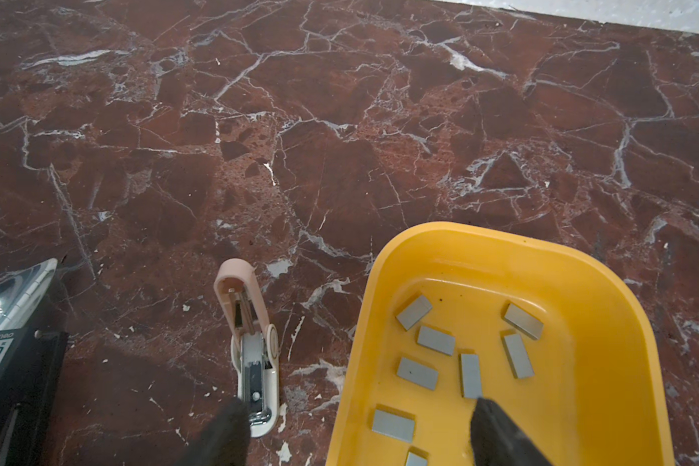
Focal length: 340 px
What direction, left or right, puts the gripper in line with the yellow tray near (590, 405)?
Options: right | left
right
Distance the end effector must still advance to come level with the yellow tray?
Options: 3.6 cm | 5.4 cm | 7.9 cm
7.9 cm
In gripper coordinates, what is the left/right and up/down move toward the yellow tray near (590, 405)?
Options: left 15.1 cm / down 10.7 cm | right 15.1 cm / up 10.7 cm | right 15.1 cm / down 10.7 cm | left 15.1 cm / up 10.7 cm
right 15.1 cm / down 10.7 cm
